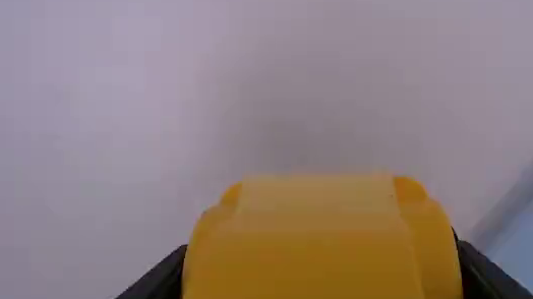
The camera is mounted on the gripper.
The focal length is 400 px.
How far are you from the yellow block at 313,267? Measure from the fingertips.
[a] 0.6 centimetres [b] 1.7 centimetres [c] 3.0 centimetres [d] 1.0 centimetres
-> c
